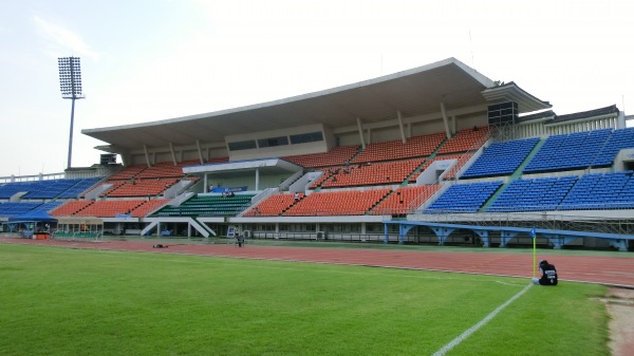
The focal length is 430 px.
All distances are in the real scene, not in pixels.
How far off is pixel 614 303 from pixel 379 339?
618cm

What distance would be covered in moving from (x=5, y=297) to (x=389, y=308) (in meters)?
7.87

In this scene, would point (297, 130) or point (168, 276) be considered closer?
point (168, 276)

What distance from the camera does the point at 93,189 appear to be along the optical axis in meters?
67.6

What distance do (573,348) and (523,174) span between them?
32.1m

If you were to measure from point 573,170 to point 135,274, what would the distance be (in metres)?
31.6

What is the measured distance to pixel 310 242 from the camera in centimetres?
3700

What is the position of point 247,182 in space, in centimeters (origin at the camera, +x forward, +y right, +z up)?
(5894, -943, -58)

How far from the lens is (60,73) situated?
258 feet

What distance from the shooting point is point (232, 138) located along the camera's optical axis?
60.1 meters

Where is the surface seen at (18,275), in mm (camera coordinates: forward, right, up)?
(12867, -8883, -2893)

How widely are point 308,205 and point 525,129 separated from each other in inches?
865

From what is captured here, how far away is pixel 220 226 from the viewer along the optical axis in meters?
49.8

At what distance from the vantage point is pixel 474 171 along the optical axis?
37688 millimetres

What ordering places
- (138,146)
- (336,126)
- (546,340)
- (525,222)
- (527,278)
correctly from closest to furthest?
(546,340) → (527,278) → (525,222) → (336,126) → (138,146)

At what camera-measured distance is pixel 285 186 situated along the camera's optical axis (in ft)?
168

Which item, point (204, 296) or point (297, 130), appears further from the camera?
point (297, 130)

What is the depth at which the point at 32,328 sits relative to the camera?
645 centimetres

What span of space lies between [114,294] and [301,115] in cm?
4315

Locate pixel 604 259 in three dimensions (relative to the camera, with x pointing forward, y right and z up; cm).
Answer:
(1925, 1282, -362)

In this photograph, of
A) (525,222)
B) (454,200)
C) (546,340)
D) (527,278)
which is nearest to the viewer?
(546,340)

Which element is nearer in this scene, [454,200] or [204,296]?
[204,296]

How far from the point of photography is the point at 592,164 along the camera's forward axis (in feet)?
104
